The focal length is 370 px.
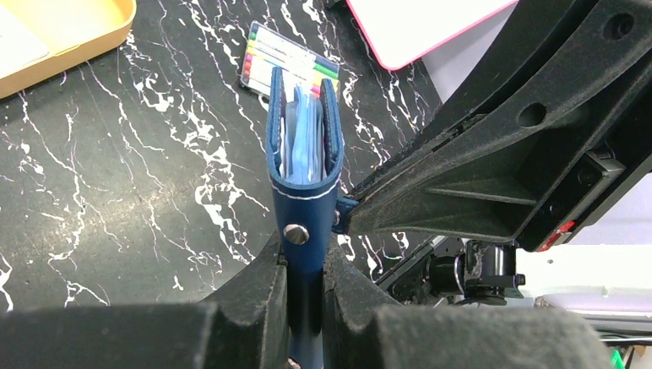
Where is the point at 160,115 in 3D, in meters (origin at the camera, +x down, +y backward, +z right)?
(-0.076, -0.394, -0.181)

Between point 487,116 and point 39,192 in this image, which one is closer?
point 487,116

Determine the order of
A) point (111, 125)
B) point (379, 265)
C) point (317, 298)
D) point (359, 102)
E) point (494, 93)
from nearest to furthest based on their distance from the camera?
point (317, 298) → point (494, 93) → point (111, 125) → point (379, 265) → point (359, 102)

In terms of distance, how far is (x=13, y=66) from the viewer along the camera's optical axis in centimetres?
30.0

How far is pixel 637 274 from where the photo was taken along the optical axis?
1.326 feet

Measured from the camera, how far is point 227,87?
0.454m

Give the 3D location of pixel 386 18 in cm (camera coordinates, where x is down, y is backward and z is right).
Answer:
(-26.5, -59.4, 9.6)

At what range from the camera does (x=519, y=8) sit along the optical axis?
14.0 cm

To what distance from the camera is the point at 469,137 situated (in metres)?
0.137

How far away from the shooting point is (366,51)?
25.08 inches

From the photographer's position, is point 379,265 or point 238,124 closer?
point 238,124

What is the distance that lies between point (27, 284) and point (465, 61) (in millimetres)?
741

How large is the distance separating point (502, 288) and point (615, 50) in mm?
419

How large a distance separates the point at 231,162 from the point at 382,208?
0.317m

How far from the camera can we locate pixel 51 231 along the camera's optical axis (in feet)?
1.015

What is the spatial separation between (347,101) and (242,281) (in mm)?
514

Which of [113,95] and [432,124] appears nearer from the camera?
[432,124]

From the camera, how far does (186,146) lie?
1.322ft

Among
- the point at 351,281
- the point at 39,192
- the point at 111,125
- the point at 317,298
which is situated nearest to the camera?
the point at 351,281

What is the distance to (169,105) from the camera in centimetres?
40.3

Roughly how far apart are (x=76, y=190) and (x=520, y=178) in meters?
0.359

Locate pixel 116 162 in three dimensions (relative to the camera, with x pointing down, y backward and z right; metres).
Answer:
(-0.022, -0.356, -0.209)

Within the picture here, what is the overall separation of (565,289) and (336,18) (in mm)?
512
